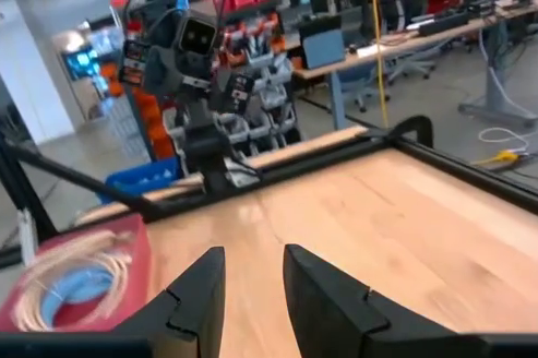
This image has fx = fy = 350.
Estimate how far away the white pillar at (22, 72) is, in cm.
498.3
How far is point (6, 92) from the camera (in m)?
5.010
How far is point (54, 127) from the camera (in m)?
5.357
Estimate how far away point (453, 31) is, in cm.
219.3
